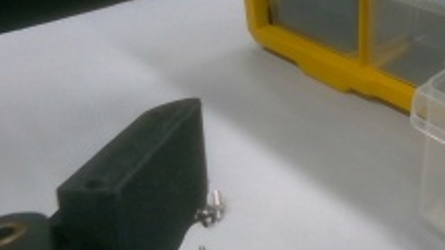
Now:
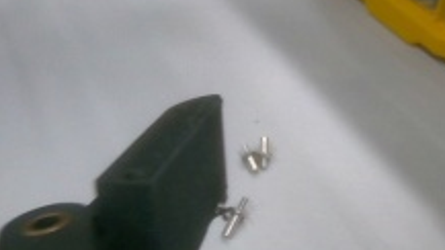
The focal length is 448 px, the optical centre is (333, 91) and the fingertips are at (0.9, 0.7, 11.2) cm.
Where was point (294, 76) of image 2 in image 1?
[240, 137]
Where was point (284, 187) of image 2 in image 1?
[238, 231]
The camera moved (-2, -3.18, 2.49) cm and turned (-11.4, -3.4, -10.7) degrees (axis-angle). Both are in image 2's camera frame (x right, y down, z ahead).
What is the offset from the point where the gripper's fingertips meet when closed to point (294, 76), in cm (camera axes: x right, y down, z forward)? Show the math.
Match in image 1: (240, 137)
Lens distortion: small
Without the rotation = (240, 137) rotated by (11.4, 3.4, 10.7) degrees = (269, 33)
Disparity in y = 33 - 76 = -43 px
Pixels from centre = 33 - 91 = -58 px
Depth = (focal length * move down - pixels from centre * move ahead) / disparity = (448 * (-3.18) - (-58) * 2.49) / (-43) = (-1424.64 - (-144.42)) / (-43) = -1280.22 / (-43) = 29.8 cm
Right of the camera = (x - centre x) * depth / focal length = (294 - 333) * 29.8 / 448 = -2.6 cm
Down from the camera = (y - centre y) * depth / focal length = (76 - 91) * 29.8 / 448 = -1.0 cm
Offset = (right, down, depth) - fingertips = (-2.6, -1.0, 29.8) - (0.9, 0.7, 11.2) = (-3.5, -1.7, 18.6) cm
Between the fingers? no
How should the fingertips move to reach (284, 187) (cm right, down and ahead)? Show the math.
Match in image 1: (238, 231)
Lens distortion: small
Without the rotation = (238, 231) rotated by (11.4, 3.4, 10.7) degrees = (253, 121)
Disparity in y = 121 - 187 = -66 px
Pixels from centre = 121 - 91 = 30 px
Depth = (focal length * move down - pixels from centre * move ahead) / disparity = (448 * (-3.18) - 30 * 2.49) / (-66) = (-1424.64 - 74.7) / (-66) = -1499.34 / (-66) = 22.7 cm
Right of the camera = (x - centre x) * depth / focal length = (284 - 333) * 22.7 / 448 = -2.5 cm
Down from the camera = (y - centre y) * depth / focal length = (187 - 91) * 22.7 / 448 = 4.9 cm
Offset = (right, down, depth) - fingertips = (-2.5, 4.9, 22.7) - (0.9, 0.7, 11.2) = (-3.4, 4.2, 11.5) cm
Between the fingers? no
